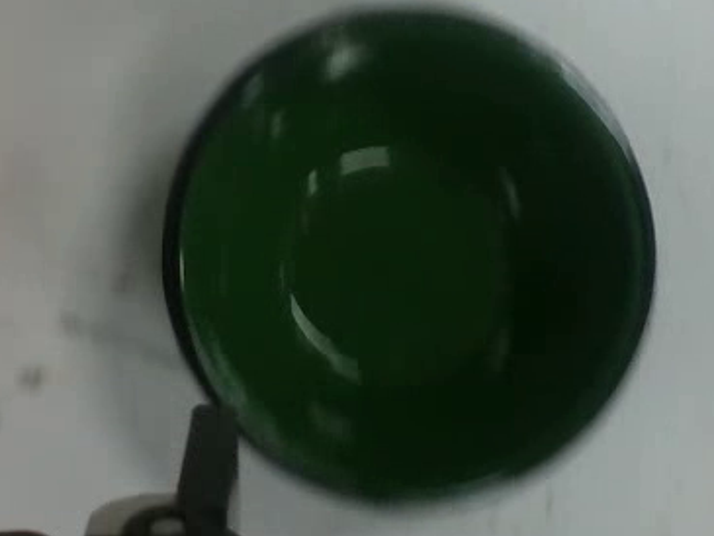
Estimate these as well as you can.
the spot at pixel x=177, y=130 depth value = 43.3 cm.
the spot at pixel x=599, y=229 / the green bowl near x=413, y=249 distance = 6.7 cm.
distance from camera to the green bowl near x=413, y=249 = 43.3 cm.
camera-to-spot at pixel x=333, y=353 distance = 42.6 cm.
